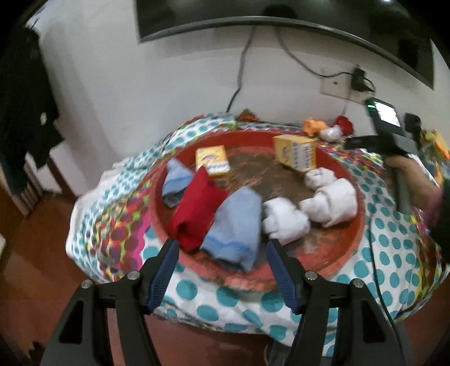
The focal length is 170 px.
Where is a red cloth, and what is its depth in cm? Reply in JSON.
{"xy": [197, 208], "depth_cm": 18.8}
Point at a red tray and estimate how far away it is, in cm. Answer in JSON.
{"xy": [351, 248], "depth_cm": 14.2}
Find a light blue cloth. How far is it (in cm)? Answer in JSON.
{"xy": [236, 225], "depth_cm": 17.7}
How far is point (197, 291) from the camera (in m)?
0.162
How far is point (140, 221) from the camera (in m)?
0.239
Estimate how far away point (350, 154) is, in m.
0.341
